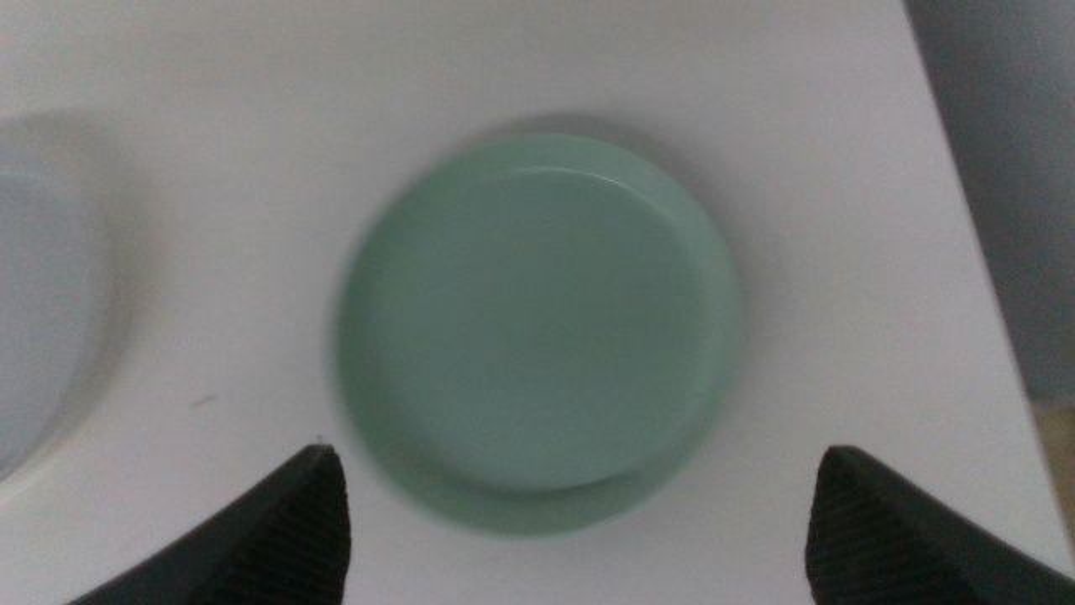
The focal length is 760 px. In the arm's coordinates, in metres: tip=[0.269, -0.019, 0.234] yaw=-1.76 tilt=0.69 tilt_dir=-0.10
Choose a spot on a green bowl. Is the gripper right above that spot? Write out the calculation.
Green bowl: at (543, 310)
Where the gripper would land: (592, 550)
Error right in the image ≈ -0.021 m
Error up in the image ≈ 0.110 m
Image right, in the arm's axes = (cos(yaw), sin(yaw)) = (cos(-1.76), sin(-1.76)) = (-0.188, -0.982)
Image up, in the arm's axes = (-sin(yaw), cos(yaw)) = (0.982, -0.188)
Move = error right × image right + error up × image up = -0.021 × (-0.188, -0.982) + 0.110 × (0.982, -0.188) = (0.112, 0.000) m
New position = tip + move = (0.269, -0.019) + (0.112, 0.000) = (0.381, -0.019) m
Length of the move = √(0.112² + 0.000²) = 0.112 m
Lined up (within 0.02 m)? 0.112 ≥ 0.02, so no
